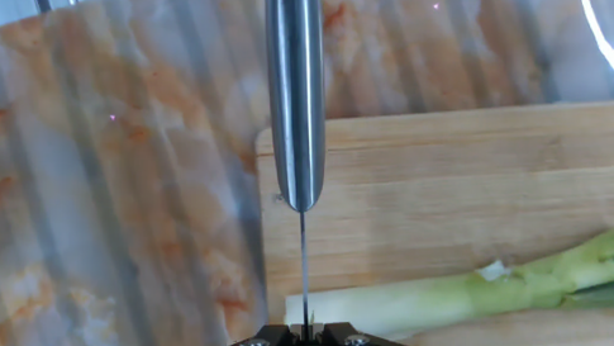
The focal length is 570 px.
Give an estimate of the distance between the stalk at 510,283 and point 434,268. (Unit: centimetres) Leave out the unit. 4.2
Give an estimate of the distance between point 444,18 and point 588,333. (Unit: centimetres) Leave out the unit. 20.7
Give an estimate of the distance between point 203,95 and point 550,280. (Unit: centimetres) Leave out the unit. 23.2
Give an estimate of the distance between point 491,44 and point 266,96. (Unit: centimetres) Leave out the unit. 14.3
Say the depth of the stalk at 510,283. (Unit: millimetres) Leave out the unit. 323
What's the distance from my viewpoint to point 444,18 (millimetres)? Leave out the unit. 354
